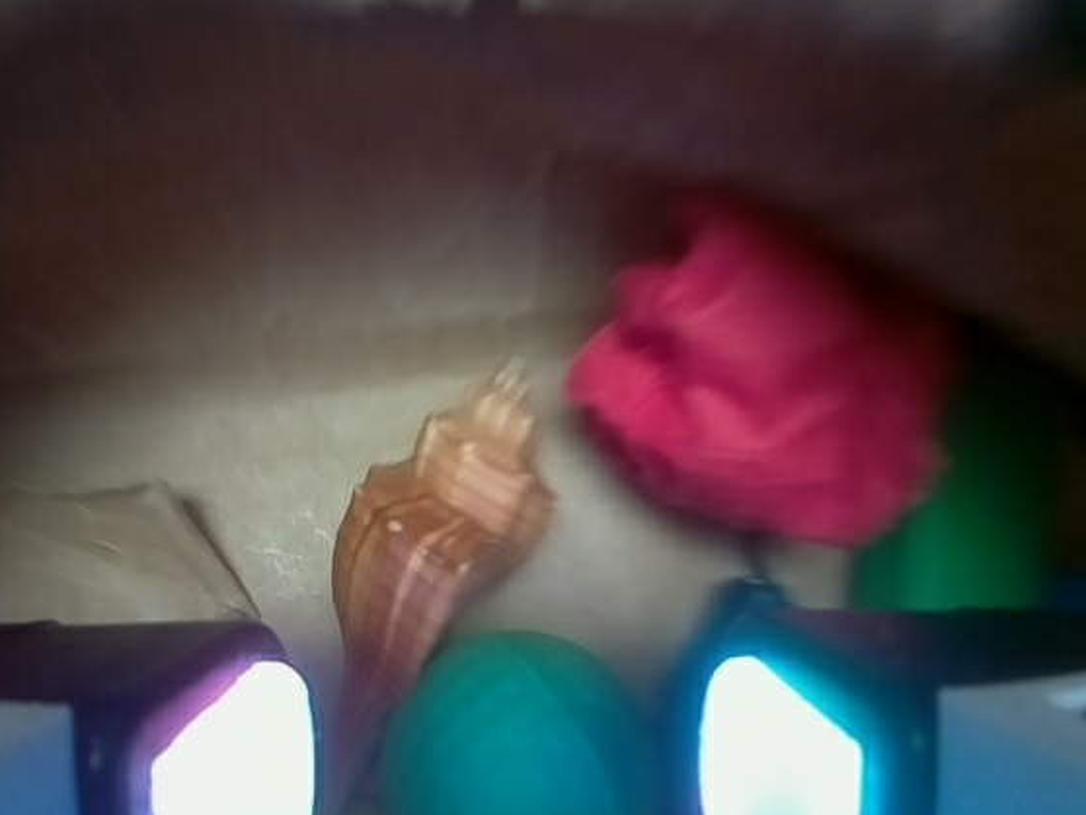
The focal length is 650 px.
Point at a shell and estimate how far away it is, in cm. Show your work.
Position in the image: (439, 523)
Edge pixels: (351, 502), (468, 596)
Apparent span = sqrt((468 - 351)^2 + (596 - 502)^2) = 150 px
True span ≈ 2.5 cm
Depth = focal length * true span / apparent span = 650 * 2.5 / 150 = 10.8 cm
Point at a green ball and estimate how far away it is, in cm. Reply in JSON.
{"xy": [521, 771], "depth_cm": 8.4}
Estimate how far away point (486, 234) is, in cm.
11.4
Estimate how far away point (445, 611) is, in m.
0.098
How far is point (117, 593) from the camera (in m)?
0.114
